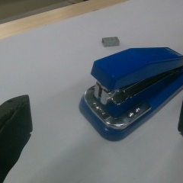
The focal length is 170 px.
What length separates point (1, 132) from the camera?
0.06 metres

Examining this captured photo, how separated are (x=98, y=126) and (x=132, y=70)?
0.187 feet

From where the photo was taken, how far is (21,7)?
4.209 ft

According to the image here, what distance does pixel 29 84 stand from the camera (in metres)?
0.19

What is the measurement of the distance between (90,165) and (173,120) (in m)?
0.09

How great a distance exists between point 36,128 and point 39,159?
0.03 m

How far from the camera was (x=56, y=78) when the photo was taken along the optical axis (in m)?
0.20

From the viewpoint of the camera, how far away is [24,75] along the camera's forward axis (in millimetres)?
198

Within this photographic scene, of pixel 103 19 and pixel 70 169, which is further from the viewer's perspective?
pixel 103 19

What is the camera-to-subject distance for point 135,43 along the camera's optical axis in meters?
0.25

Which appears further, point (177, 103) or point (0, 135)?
point (177, 103)

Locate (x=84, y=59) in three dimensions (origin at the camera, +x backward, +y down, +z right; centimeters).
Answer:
(-22.4, -4.4, -0.9)

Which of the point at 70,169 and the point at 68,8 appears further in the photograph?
the point at 68,8

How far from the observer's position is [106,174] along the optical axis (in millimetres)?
127

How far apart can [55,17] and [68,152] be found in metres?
0.31

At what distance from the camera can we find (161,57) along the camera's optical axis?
0.15m

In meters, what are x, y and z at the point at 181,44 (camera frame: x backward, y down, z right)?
(-0.257, -0.072, 0.139)

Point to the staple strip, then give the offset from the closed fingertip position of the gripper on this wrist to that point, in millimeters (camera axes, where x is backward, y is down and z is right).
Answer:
(111,42), offset (-130, -80, 21)
